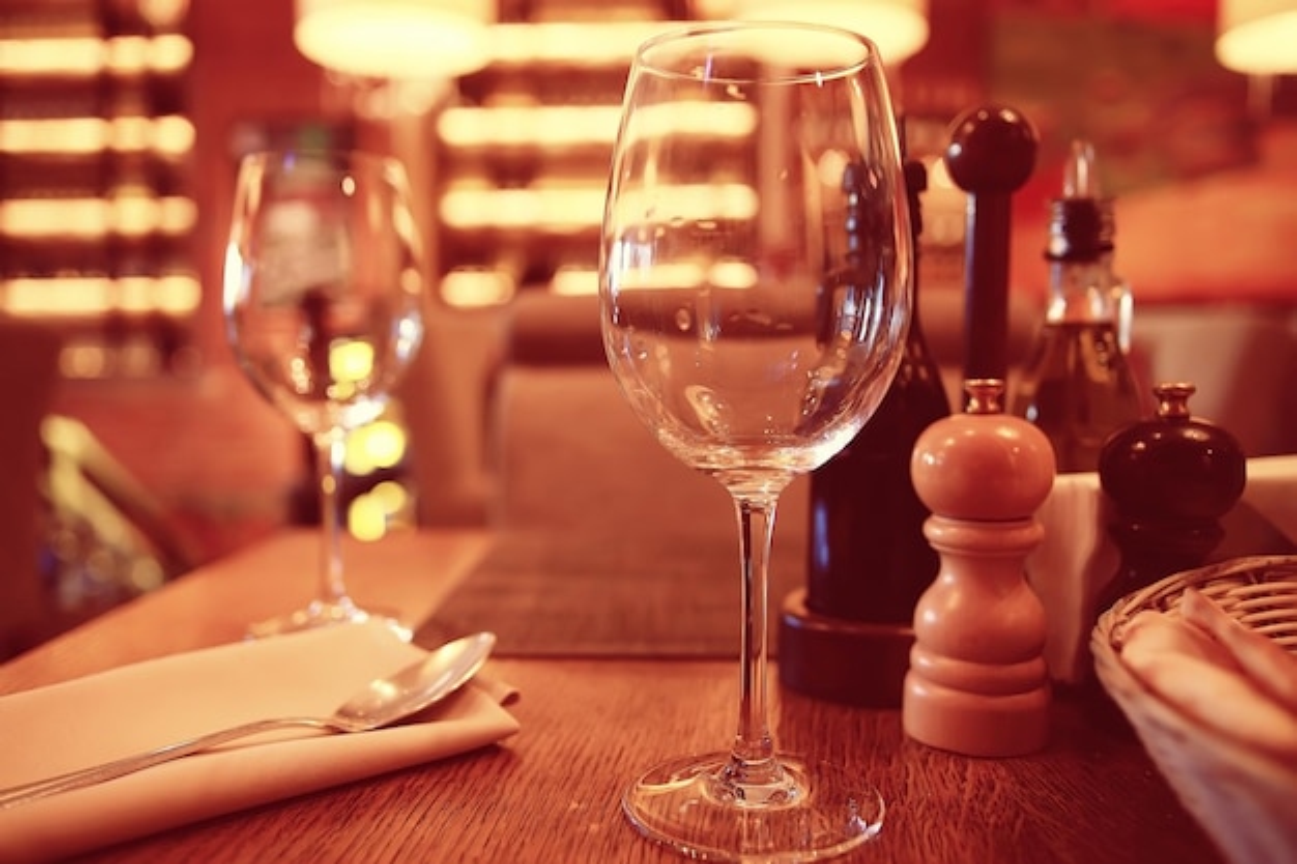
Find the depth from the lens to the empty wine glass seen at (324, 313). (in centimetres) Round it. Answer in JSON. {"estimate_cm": 71}
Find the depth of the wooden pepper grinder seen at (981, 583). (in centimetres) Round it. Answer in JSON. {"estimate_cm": 53}
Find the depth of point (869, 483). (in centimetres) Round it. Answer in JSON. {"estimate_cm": 58}
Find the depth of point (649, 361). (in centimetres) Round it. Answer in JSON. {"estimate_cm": 48}
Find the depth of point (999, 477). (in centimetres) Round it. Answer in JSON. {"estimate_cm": 51}
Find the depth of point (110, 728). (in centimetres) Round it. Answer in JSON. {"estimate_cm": 51}
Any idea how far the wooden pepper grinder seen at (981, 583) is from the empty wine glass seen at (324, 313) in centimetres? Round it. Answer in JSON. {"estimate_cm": 32}
